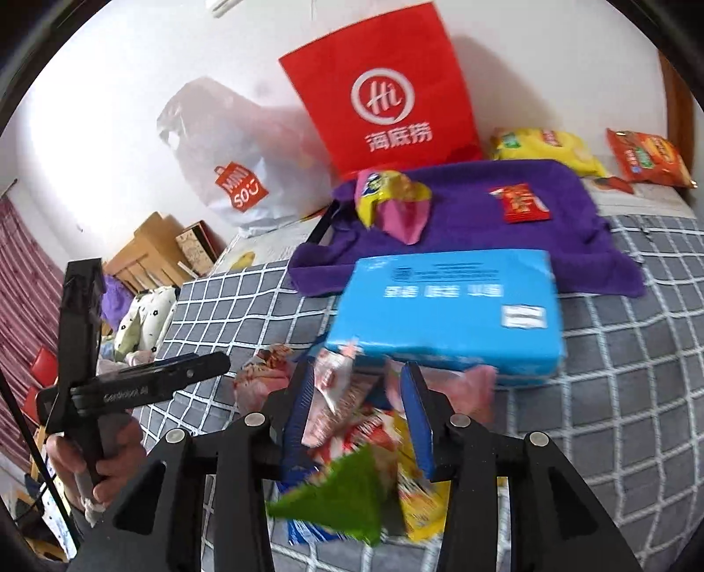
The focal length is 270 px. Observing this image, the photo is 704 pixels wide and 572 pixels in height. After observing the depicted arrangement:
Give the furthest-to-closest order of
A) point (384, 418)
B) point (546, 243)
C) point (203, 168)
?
point (203, 168) → point (546, 243) → point (384, 418)

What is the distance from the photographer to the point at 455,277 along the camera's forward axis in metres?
0.172

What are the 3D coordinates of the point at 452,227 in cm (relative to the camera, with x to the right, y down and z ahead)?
(10.8, -8.2, 29.1)

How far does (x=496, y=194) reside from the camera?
28.3cm

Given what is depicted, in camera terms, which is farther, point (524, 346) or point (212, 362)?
point (212, 362)

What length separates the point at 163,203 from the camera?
0.727m

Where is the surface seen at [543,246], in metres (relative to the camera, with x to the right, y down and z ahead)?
(0.186, -0.053, 0.222)

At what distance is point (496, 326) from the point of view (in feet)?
0.463

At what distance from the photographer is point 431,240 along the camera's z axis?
28.9 centimetres

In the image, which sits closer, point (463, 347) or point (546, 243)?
point (463, 347)

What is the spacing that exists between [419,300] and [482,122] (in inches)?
15.67

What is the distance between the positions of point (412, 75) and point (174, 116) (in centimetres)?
34.3

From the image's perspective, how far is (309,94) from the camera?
0.990 ft

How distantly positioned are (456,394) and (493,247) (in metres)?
0.170

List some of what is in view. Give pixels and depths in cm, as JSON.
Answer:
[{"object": "blue tissue pack", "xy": [449, 317], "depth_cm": 15.8}]

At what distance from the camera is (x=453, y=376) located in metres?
0.149

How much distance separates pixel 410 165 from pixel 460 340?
0.307m

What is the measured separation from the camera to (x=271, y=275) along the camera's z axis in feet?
1.183
